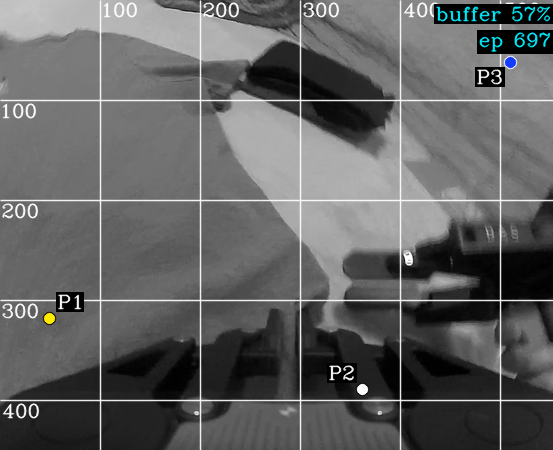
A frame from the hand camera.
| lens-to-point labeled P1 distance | 0.12 m |
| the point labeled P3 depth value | 0.48 m |
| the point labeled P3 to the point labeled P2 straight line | 0.77 m |
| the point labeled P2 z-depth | 0.06 m |
